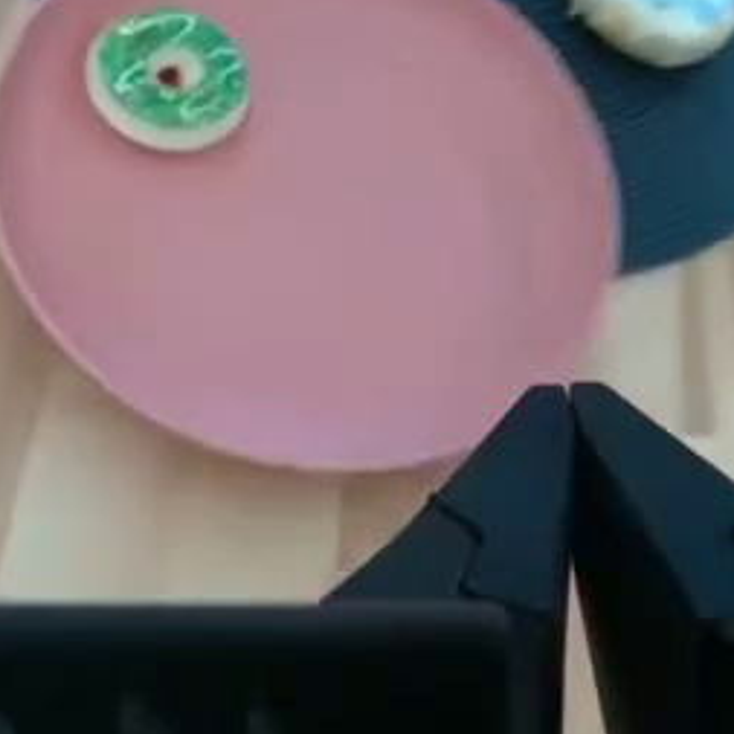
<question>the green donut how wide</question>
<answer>Just about 1.8 inches.</answer>
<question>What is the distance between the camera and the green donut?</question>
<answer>11.7 inches.</answer>
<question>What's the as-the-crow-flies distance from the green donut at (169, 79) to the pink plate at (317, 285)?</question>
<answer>Around 3.2 inches, point to point.</answer>
